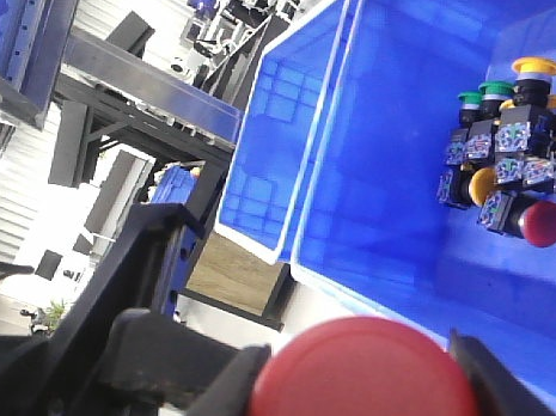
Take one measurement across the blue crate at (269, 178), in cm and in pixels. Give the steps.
Actual span ≈ 31.6 cm
Edge pixels: (250, 250), (312, 16)
Span in pixels = √((312 − 250)² + (250 − 16)²) = 242 px
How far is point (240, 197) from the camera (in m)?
0.986
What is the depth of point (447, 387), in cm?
9.2
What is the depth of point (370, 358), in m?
0.094
